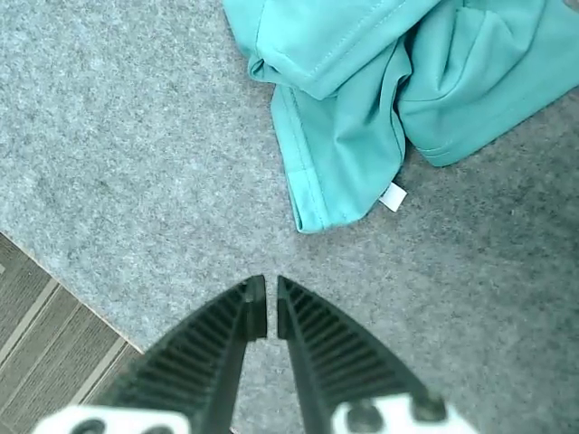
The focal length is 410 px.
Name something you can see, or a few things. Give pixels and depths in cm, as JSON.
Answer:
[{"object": "brown plank floor", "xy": [36, 344], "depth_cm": 109.1}]

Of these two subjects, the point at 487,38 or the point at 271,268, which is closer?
the point at 487,38

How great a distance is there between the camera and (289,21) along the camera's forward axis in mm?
214

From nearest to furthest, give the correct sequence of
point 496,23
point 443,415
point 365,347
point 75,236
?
point 443,415 → point 365,347 → point 496,23 → point 75,236

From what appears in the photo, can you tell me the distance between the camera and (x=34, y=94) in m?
0.28

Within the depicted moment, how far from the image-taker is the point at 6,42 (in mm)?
284

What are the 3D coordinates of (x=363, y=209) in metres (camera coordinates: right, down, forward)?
(0.046, -0.005, 0.248)

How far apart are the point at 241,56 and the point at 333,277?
0.15 meters

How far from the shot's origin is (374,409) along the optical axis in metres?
0.08

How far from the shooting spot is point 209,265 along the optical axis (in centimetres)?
27.8

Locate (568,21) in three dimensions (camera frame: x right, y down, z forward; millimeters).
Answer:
(157, -110, 227)

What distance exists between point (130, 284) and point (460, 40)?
9.95 inches

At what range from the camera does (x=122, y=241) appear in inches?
11.20

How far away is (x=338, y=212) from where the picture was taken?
0.25 metres

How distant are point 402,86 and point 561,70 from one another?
3.66 inches

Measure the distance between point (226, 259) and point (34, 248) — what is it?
0.462 ft

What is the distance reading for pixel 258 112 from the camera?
0.864ft

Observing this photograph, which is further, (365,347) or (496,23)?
(496,23)
